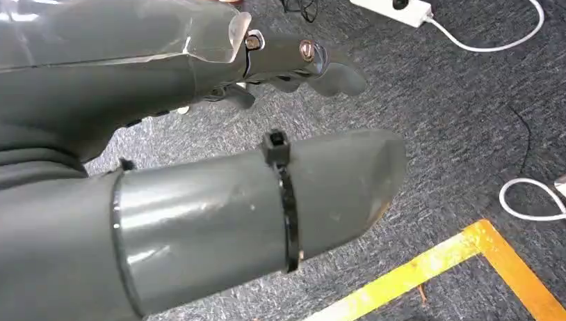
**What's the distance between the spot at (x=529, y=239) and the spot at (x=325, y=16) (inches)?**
About 27.6 inches.

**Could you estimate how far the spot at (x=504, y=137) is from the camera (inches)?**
About 21.4 inches.

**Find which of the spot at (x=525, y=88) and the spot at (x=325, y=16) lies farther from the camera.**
The spot at (x=325, y=16).

